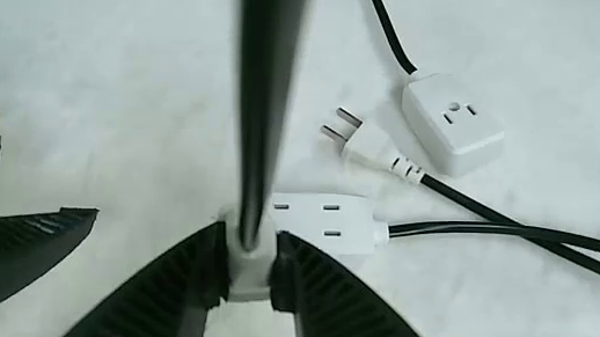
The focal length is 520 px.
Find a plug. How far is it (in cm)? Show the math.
Pixel: (462, 137)
Endpoints: (424, 78), (481, 165)
Apparent size = sqrt((481 - 424)^2 + (165 - 78)^2) = 104 px
True size ≈ 4.9 cm
Depth = focal length * true size / apparent size = 520 * 4.9 / 104 = 24.5 cm
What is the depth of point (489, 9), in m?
0.295
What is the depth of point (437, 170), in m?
0.249
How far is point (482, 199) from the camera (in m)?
0.240
